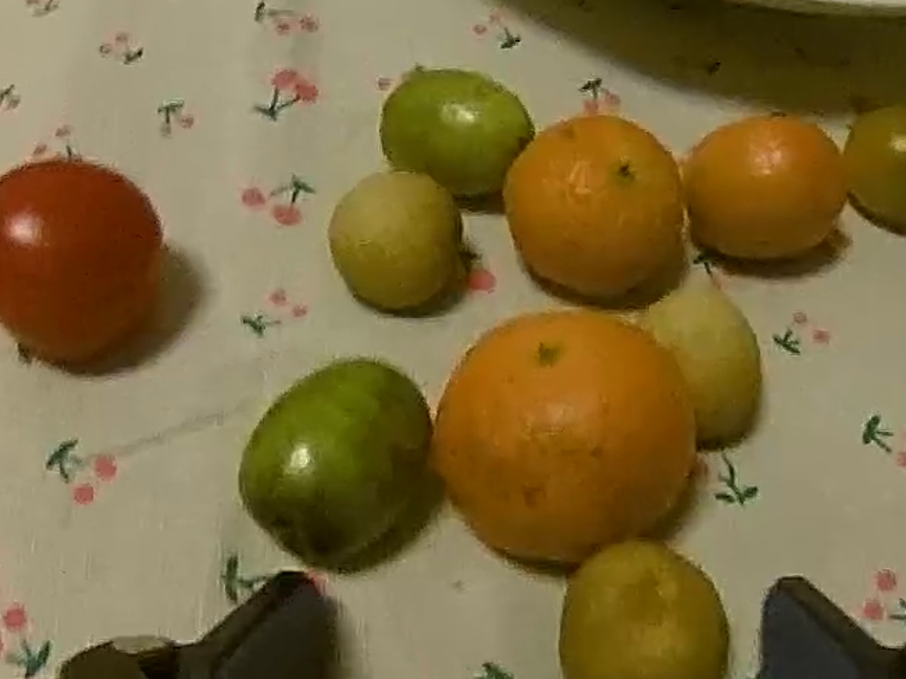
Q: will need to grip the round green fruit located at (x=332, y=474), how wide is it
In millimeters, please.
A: 34
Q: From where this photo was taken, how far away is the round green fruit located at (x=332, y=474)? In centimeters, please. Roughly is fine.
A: 16
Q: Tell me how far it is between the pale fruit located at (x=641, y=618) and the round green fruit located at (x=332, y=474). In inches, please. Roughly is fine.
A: 2
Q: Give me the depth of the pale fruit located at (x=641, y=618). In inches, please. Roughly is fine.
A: 6
